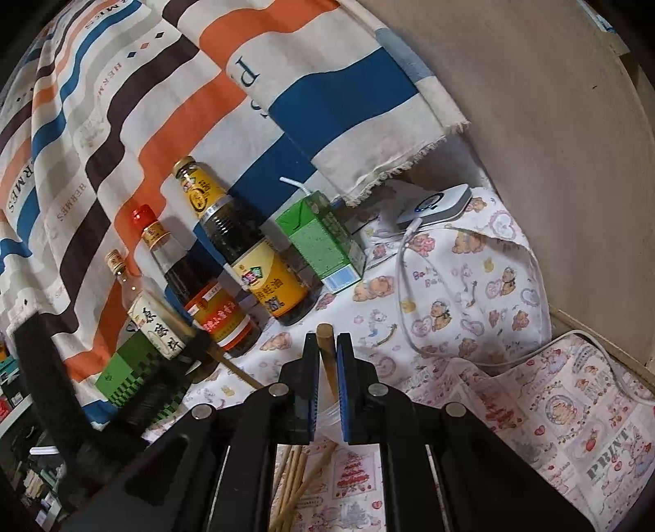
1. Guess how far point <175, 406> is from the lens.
~30.5 centimeters.
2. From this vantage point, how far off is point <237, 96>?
~25.1 centimeters.
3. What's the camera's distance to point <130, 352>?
~28.8 centimeters.
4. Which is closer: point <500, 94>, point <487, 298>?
Point <500, 94>.
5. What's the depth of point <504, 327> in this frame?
~28.2 centimeters.
